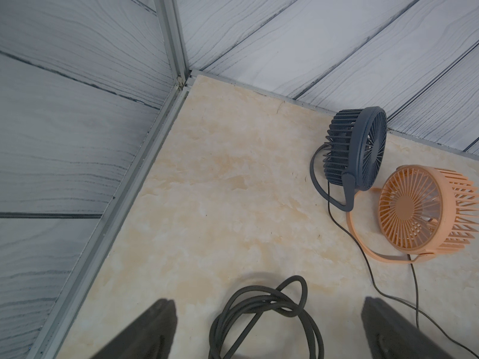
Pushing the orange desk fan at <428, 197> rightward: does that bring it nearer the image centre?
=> no
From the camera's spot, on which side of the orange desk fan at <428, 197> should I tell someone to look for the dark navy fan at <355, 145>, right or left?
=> left
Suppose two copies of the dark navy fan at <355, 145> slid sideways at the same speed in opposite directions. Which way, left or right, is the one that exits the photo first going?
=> right
